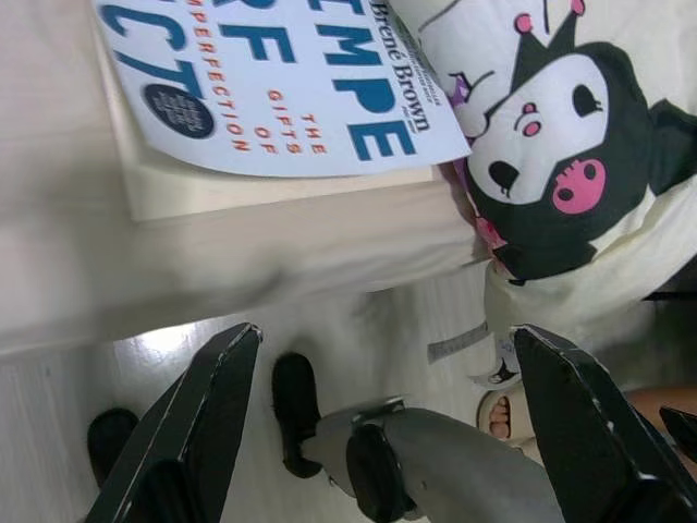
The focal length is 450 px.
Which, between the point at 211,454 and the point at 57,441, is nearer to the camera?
the point at 211,454

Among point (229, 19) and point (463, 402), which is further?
point (463, 402)

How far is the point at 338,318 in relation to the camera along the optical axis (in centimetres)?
75.0

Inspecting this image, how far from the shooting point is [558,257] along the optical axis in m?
0.34

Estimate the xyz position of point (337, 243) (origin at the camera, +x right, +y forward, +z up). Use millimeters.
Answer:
(-11, 310, 11)

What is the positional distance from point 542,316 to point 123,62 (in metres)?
0.38

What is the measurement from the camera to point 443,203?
0.34 metres

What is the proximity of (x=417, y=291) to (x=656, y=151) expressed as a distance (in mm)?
536

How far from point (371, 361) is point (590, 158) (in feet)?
1.79

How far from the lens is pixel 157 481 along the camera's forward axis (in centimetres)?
6.8

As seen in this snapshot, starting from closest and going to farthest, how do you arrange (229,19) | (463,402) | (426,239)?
(229,19)
(426,239)
(463,402)

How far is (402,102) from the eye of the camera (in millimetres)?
294

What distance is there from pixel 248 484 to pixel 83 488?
22.4cm

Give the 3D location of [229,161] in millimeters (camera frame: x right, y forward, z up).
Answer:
(-70, 249, 55)

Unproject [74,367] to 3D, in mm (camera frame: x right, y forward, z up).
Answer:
(-369, 583, -144)

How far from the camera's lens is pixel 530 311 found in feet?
1.34

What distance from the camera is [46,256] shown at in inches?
9.28

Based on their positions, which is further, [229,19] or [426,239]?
[426,239]

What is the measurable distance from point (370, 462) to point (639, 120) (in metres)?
0.34

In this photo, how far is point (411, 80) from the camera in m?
0.30

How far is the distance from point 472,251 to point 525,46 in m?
0.17

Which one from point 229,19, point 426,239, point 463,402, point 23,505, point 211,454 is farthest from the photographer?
point 463,402

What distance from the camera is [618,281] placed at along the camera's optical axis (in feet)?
1.15
